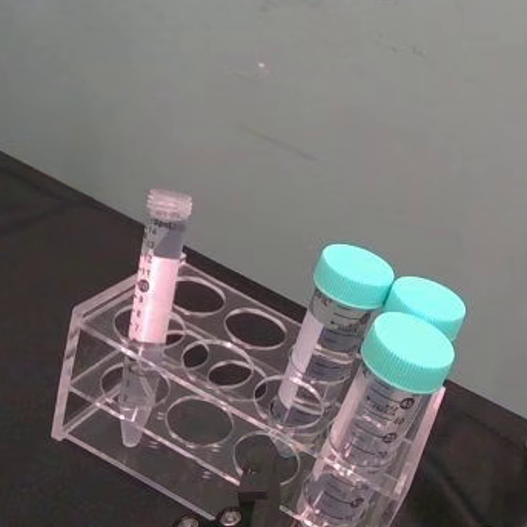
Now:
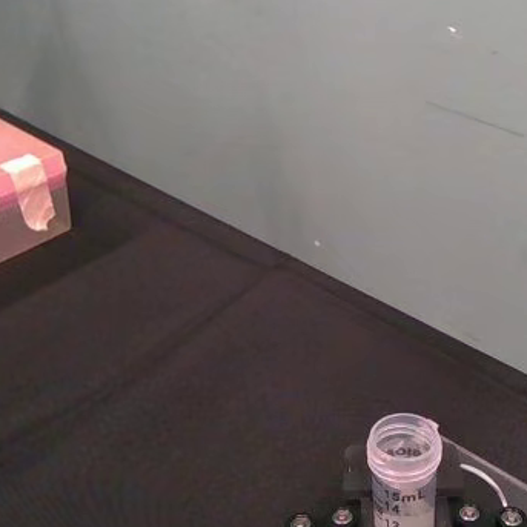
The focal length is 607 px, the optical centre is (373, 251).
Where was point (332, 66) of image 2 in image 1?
[154, 84]
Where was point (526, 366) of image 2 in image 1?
hidden
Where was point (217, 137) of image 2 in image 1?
[33, 140]
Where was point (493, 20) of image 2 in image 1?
[294, 62]
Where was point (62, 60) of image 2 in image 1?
out of view
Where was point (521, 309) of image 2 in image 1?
hidden
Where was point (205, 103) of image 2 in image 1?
[24, 105]
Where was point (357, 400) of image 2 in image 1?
hidden
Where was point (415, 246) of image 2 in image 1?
[218, 255]
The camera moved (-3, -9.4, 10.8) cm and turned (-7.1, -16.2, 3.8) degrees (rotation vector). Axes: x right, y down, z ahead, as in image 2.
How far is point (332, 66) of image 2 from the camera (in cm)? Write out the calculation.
Match in image 1: (154, 84)
Lens distortion: small
Corrected for the turn = (154, 84) rotated by (7.1, 16.2, -3.8) degrees = (317, 22)
Shift in y = 22 − 66 = -44 px
Pixels from centre = 22 − 251 = -229 px
Depth = (focal length × move down − pixels from centre × move ahead) ÷ shift = (607 × (-9.4) − (-229) × 10.8) ÷ (-44) = (-5705.8 − (-2473.2)) ÷ (-44) = -3232.6 ÷ (-44) = 73.5 cm
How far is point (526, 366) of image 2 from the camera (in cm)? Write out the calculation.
Match in image 1: hidden, so can't triangulate
Depth by eye ≈ 81.8 cm
